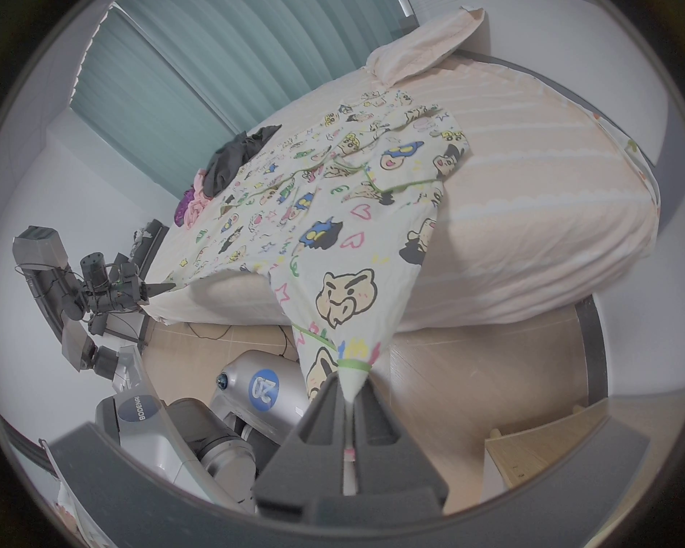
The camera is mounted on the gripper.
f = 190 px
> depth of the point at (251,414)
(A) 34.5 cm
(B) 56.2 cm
(A)
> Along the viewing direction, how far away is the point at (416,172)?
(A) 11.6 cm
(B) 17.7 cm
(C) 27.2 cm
(B)
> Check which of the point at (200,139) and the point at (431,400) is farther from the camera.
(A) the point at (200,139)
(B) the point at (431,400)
(A)
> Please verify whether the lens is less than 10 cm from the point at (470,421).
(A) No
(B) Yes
(A)
